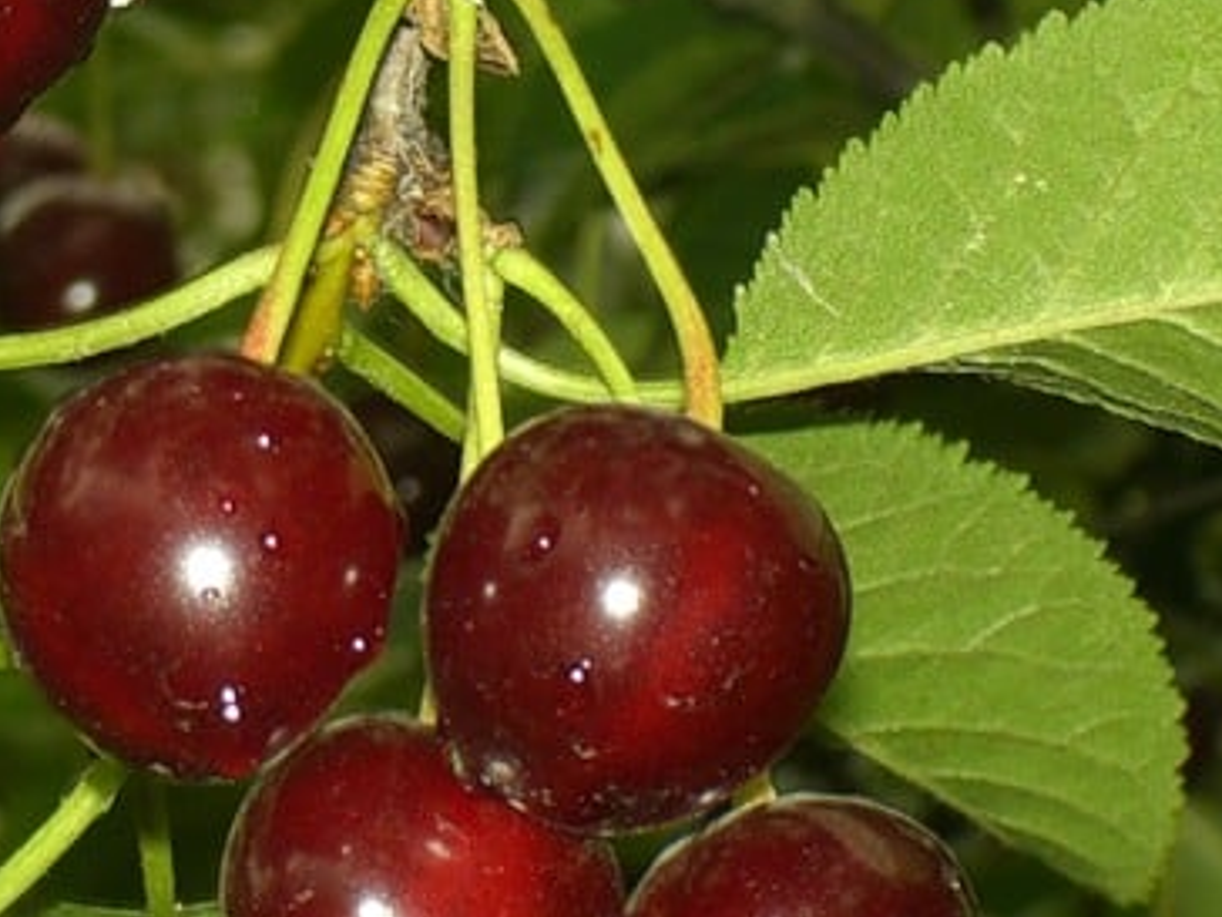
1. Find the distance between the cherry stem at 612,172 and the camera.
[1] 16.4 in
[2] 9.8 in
2
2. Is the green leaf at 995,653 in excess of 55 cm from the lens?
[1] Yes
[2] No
2
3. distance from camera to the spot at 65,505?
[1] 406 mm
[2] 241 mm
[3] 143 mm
2
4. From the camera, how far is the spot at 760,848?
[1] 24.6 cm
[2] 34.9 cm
1
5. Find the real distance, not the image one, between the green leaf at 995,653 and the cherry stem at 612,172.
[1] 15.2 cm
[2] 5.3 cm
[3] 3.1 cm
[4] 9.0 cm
2
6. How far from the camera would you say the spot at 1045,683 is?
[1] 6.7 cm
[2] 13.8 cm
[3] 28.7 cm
3
